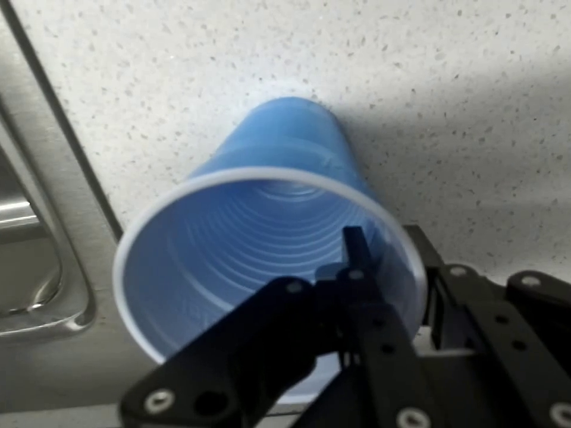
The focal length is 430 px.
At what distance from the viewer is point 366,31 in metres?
0.198

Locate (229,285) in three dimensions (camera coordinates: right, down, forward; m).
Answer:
(-0.023, 0.030, 0.185)

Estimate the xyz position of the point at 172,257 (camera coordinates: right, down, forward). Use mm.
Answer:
(-41, 16, 160)

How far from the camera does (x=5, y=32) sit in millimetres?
214

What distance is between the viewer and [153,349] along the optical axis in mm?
145

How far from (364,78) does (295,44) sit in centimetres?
3.7

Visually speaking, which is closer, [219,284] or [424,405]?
[424,405]

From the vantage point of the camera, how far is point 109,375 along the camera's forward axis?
343 millimetres

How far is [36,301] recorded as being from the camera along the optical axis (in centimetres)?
32.2

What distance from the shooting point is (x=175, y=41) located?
20.9 centimetres

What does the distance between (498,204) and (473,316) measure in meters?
0.163

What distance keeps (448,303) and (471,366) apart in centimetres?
2.5

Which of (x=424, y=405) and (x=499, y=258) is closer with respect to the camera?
(x=424, y=405)

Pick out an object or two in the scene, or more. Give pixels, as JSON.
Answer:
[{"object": "cup", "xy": [288, 142]}]

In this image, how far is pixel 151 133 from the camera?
235 millimetres

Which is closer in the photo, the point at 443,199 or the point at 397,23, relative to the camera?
the point at 397,23

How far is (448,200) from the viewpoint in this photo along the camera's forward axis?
23.9 centimetres

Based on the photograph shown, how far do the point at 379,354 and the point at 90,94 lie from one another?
0.206 meters
